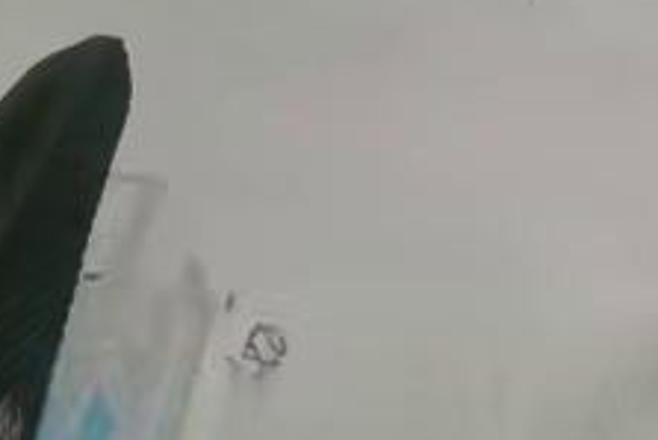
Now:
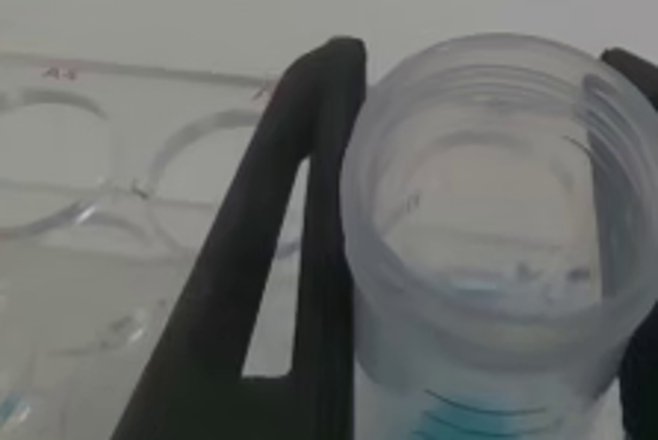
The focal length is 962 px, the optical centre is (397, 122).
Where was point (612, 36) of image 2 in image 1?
[298, 82]
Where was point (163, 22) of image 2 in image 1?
out of view
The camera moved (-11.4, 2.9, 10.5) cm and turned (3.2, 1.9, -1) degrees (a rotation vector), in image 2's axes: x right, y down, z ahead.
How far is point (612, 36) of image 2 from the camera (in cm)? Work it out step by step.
In image 1: (298, 82)
Lens distortion: small
With the camera's turn undone = (298, 82) rotated by (-3.2, -1.9, 1) degrees = (266, 134)
Disparity in x = 266 - 612 = -346 px
Pixels from centre = 266 - 397 = -131 px
Depth = (focal length · move right - pixels from centre · move ahead) / disparity = (962 · (-11.4) - (-131) · 10.5) / (-346) = (-10966.8 - (-1375.5)) / (-346) = -9591.3 / (-346) = 27.7 cm
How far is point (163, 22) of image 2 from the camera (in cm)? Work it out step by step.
In image 1: out of view, so can't triangulate
Depth ≈ 28.0 cm
